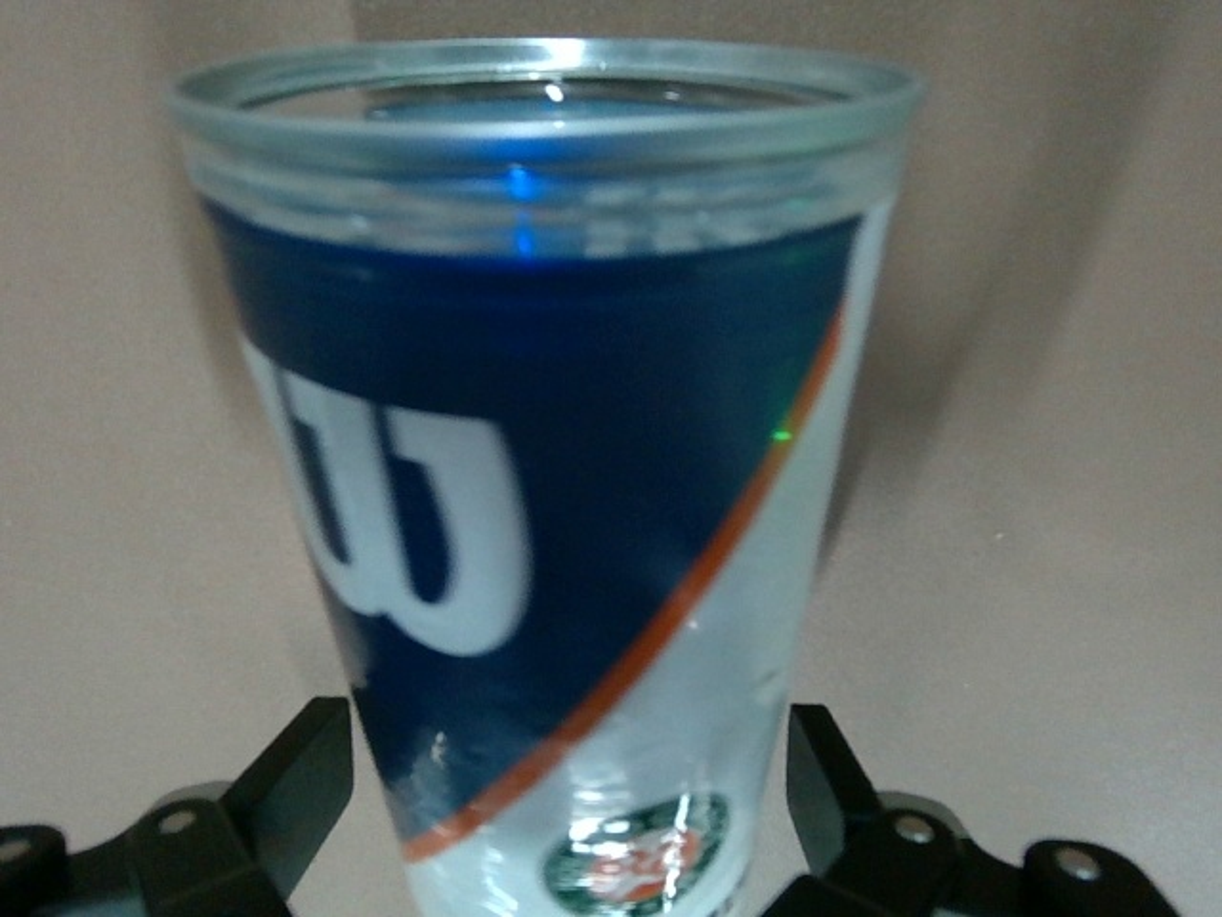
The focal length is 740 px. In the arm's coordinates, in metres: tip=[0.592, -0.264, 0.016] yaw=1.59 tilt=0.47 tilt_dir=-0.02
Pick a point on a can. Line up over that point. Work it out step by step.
Can: at (571, 480)
Where the gripper would land: (576, 668)
Offset right in the image ~ 0.006 m
Offset up in the image ~ 0.085 m
Image right, in the arm's axes = (cos(yaw), sin(yaw)) = (cos(1.59), sin(1.59)) = (-0.019, 1.000)
Image up, in the arm's axes = (-sin(yaw), cos(yaw)) = (-1.000, -0.019)
Move = offset right * image right + offset up * image up = 0.006 * (-0.019, 1.000) + 0.085 * (-1.000, -0.019) = (-0.085, 0.004) m
New position = tip + move = (0.592, -0.264) + (-0.085, 0.004) = (0.507, -0.260) m
Length of the move = sqrt((-0.085)**2 + 0.004**2) = 0.085 m
Lined up before the move (within 0.02 m)? 0.085 >= 0.02, so no
